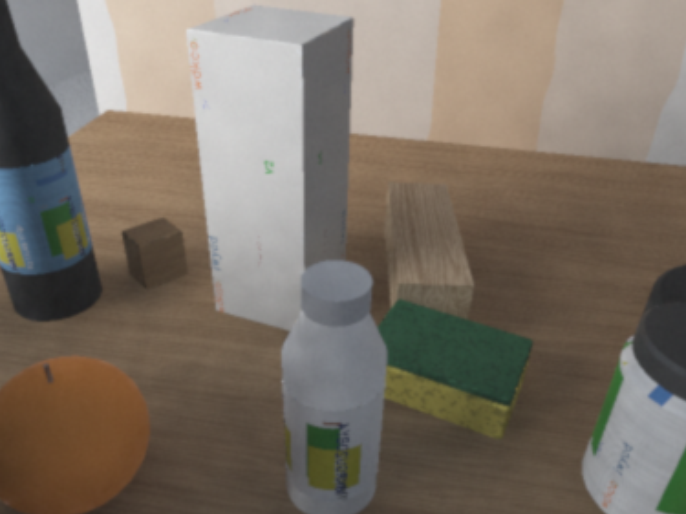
depth check: the jar @ column 683, row 419 beyond the sponge @ column 452, row 366? Yes or no?
No.
Work out whether the surface at column 266, row 328 or the surface at column 174, row 430 is the more distant one.
surface at column 266, row 328
how far is it the block @ column 427, row 249 to the sponge @ column 452, row 366
In inches, please. A rough figure will do. Digits only.
4
Which is nearer in depth, the surface at column 24, row 229 or the surface at column 154, row 471?
surface at column 154, row 471
Tell me which of the surface at column 50, row 321 and the surface at column 379, row 57 sits nearer to the lens.
surface at column 50, row 321
From this vantage point, how far off is the block @ column 427, row 249 in inches? A rough figure will do. Digits only.
17
What's the distance between the surface at column 154, row 471 and the jar @ column 683, row 419 in inches? A rough figure will do. Digits only.
10
